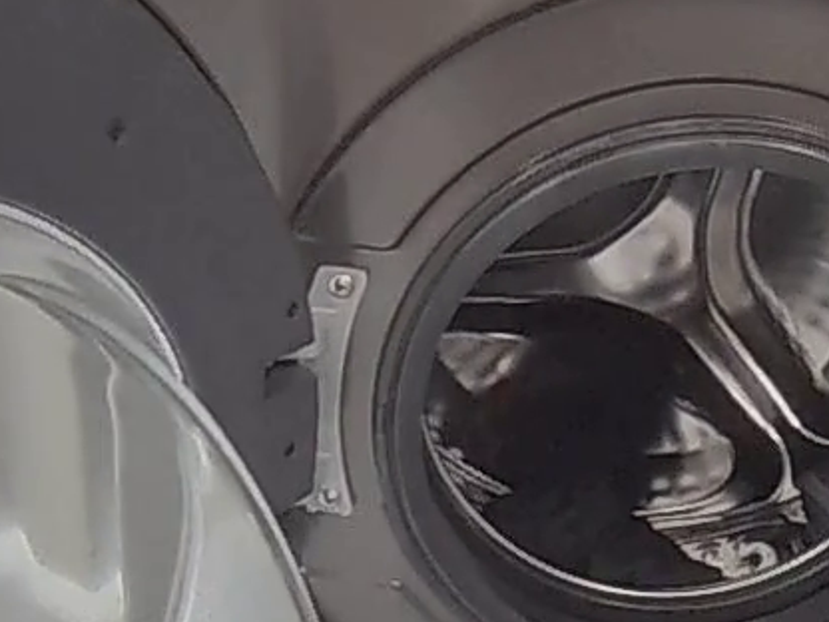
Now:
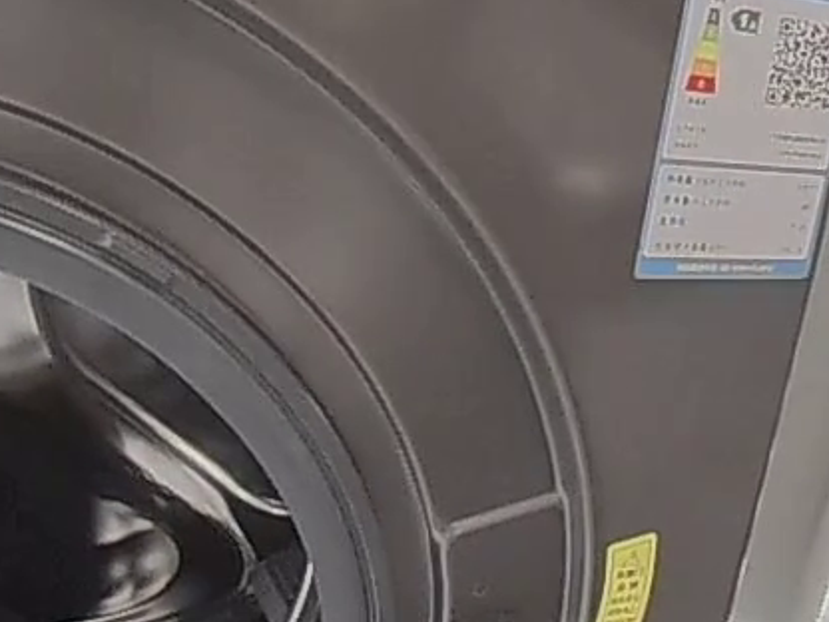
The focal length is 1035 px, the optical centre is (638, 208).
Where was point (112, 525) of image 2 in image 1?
[682, 438]
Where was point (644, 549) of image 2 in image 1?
out of view
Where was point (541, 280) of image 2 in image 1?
out of view
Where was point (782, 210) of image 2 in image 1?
out of view
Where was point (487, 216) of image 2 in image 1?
out of view
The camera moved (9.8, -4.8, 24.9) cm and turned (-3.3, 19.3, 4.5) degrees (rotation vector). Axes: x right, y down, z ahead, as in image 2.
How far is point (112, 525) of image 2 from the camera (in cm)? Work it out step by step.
In image 1: (682, 438)
Lens distortion: too large to triangulate
Estimated depth ≈ 59.7 cm
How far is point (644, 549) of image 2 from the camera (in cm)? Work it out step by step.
In image 1: out of view, so can't triangulate
Estimated depth ≈ 34.7 cm
